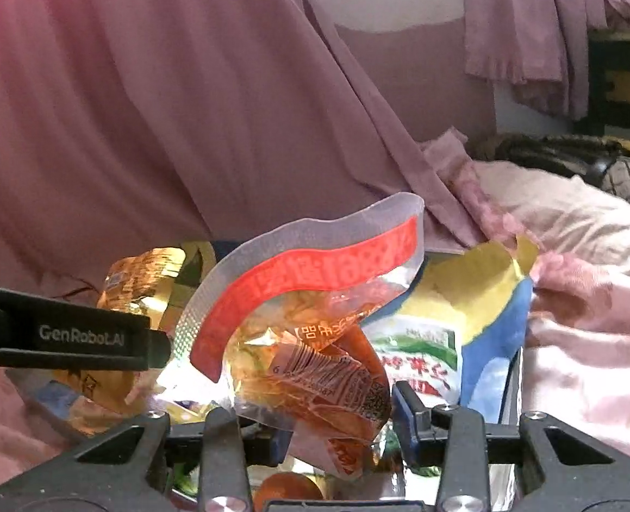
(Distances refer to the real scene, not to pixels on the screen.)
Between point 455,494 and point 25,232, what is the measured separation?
0.617 m

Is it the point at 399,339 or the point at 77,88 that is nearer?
the point at 399,339

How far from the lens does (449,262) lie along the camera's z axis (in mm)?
317

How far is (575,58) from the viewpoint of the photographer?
55.3 centimetres

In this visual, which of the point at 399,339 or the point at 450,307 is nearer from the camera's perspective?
the point at 399,339

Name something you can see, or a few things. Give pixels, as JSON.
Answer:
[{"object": "clear red-banded pouch", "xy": [307, 331]}]

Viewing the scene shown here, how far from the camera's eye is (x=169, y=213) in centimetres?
54.0

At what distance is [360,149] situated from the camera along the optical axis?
0.503m

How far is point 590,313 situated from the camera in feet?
0.772

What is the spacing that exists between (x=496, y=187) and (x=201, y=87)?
0.392 meters

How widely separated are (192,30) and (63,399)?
1.541ft

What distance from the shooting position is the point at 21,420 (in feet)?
0.805

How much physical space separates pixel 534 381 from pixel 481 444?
0.181 meters

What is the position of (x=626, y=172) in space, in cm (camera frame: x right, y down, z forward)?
(35.1, -10.6, 35.8)

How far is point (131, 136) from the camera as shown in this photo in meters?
0.503

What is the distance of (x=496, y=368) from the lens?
206 mm

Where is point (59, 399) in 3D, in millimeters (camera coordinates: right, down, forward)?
(-206, 108, 262)
